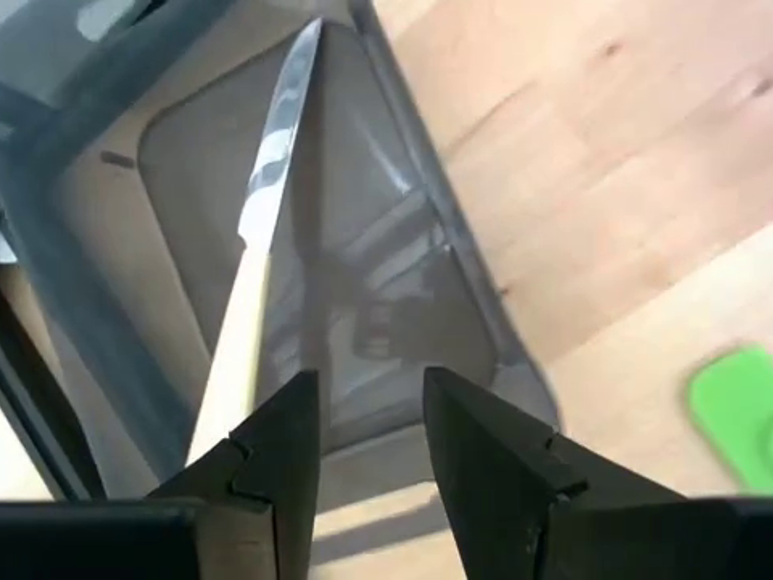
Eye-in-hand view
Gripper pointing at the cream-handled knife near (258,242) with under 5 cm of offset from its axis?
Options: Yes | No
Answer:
Yes
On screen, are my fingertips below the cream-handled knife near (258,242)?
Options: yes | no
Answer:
yes
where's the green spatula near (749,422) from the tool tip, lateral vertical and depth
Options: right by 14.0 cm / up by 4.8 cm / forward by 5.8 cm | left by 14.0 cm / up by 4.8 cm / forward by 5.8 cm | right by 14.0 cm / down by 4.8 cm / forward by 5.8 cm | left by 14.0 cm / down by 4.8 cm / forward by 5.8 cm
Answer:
right by 14.0 cm / down by 4.8 cm / forward by 5.8 cm
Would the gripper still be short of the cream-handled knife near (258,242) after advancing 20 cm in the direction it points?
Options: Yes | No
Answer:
No
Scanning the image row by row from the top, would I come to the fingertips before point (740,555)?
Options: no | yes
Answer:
yes
